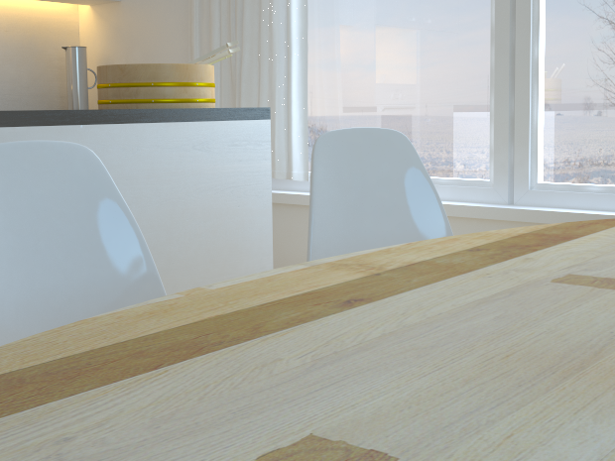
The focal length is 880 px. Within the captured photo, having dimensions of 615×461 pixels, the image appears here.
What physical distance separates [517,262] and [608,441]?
0.67m

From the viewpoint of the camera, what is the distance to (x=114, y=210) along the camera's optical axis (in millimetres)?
1484

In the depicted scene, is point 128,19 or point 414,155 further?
point 128,19

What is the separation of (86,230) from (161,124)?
3.59 feet

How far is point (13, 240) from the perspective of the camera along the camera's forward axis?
1352 mm

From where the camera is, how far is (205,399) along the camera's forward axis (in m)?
0.67

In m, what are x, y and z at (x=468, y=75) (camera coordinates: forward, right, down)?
(3.63, 0.67, -0.64)

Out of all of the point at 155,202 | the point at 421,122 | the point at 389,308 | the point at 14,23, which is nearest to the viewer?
the point at 389,308

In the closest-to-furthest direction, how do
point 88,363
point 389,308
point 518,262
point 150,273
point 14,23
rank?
point 88,363 → point 389,308 → point 518,262 → point 150,273 → point 14,23

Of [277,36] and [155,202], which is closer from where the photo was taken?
[155,202]

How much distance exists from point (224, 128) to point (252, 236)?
37 cm

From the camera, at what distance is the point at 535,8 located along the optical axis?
134 inches

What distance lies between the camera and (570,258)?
4.13 ft

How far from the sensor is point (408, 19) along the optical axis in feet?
12.4

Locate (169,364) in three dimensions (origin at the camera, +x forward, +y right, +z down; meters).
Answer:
(0.76, -0.12, 0.12)

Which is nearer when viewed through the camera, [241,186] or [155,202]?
[155,202]

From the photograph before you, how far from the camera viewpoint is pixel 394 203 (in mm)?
1987

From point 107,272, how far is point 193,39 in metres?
3.10

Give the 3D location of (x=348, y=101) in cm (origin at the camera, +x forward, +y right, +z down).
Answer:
(403, 19, -60)

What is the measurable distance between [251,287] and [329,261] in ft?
0.67

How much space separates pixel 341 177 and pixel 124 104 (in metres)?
1.01

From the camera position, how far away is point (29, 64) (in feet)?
15.9

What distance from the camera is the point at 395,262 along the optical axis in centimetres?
125
